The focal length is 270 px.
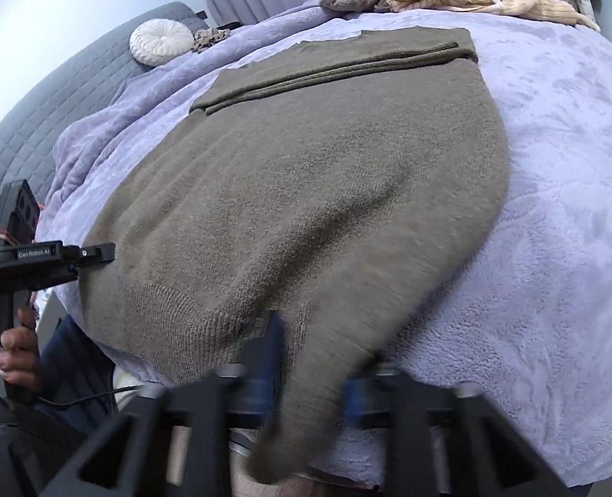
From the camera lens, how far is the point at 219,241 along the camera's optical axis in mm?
162

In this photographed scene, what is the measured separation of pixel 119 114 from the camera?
528 mm

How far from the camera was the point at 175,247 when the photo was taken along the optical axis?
0.18 metres

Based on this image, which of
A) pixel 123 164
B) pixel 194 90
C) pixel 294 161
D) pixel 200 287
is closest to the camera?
pixel 200 287

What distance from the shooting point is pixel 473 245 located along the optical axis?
9.9cm

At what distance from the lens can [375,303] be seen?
0.10 m

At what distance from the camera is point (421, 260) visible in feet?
0.34

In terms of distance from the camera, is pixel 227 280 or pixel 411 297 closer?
pixel 411 297

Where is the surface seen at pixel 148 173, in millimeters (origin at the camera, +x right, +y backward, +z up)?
(-196, -288, 94)

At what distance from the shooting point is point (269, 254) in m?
0.13

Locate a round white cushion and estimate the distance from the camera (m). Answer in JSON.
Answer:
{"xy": [161, 40], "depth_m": 0.948}

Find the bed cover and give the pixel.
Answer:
(577, 214)

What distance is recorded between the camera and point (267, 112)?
261 millimetres

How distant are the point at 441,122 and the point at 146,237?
0.798ft

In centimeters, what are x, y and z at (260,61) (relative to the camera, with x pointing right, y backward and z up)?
(-9.1, -44.1, 37.3)

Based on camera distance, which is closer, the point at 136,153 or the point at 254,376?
the point at 254,376

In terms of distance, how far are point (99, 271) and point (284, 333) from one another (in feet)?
0.73

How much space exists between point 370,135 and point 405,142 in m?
0.03

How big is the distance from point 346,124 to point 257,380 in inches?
6.95

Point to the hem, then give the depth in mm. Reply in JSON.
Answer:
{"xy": [309, 390], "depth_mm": 93}
